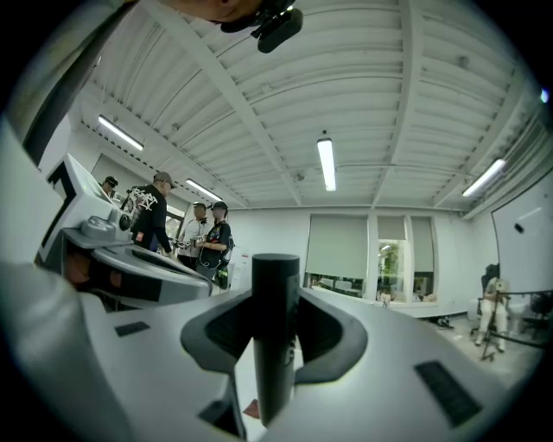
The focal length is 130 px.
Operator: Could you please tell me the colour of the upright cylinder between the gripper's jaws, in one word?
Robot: Black
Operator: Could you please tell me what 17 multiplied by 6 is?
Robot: It is 102.
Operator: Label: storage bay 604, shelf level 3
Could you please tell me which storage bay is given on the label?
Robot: The label gives storage bay 604.
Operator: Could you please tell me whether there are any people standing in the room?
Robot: Yes, there are.
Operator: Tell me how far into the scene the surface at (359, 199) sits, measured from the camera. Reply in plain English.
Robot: The surface at (359, 199) appears at a camera distance of 2.92 m.
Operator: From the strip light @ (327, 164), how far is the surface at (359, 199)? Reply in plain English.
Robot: Measured point to point, the strip light @ (327, 164) and the surface at (359, 199) are 1.78 m apart.
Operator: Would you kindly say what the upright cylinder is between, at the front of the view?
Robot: The two dark gripper jaws
